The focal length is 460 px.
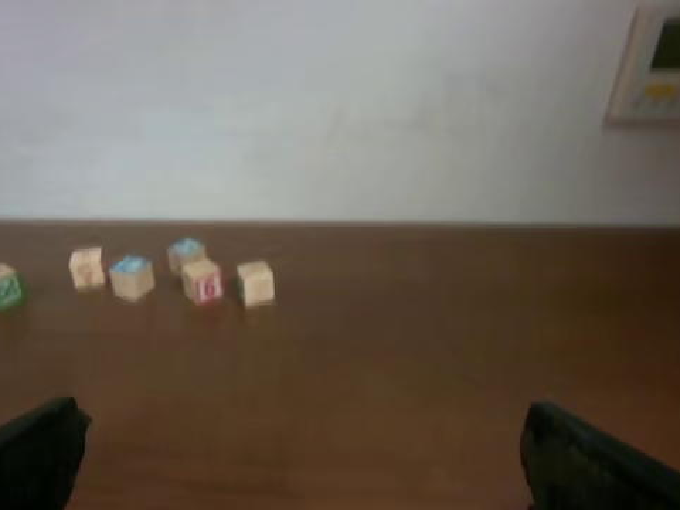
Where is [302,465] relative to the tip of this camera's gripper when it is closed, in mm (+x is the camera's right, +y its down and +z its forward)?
(-16, 99, 196)

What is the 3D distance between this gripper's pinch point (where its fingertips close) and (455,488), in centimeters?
23.0

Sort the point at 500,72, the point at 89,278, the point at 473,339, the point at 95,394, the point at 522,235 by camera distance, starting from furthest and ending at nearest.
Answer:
the point at 522,235 → the point at 500,72 → the point at 89,278 → the point at 473,339 → the point at 95,394

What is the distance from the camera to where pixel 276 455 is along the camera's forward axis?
29.5cm

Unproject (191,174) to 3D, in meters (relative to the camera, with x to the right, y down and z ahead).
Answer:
(-0.199, -0.107, 0.600)

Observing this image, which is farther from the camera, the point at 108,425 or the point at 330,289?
the point at 330,289

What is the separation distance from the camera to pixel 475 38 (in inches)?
21.28

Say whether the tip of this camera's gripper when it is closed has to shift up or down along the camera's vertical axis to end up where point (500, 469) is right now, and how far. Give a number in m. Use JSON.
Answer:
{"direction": "down", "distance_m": 0.100}

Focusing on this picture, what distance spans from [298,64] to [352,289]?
0.276 meters

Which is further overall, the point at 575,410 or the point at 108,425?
the point at 575,410

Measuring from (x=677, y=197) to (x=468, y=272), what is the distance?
34.2cm

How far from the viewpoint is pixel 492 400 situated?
1.152ft

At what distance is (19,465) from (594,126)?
67.0 centimetres

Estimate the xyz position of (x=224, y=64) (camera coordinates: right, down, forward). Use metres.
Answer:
(-0.139, -0.228, 0.537)

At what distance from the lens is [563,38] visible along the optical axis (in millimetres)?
547

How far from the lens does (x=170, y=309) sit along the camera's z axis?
436 mm

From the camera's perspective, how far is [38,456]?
0.075 meters

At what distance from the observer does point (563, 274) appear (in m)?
0.529

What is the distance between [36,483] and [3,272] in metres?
0.450

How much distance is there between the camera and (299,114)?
1.868ft

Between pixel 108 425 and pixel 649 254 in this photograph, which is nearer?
pixel 108 425

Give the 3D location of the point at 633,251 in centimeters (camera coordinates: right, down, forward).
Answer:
(35.5, -0.4, 58.7)

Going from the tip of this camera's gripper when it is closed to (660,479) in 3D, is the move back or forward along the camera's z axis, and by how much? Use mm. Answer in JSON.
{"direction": "back", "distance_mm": 28}

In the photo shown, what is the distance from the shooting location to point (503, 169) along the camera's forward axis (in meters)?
0.616

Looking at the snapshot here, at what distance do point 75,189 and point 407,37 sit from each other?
0.473m

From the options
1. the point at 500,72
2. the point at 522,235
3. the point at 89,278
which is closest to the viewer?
the point at 89,278

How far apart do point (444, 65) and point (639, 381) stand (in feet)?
1.257
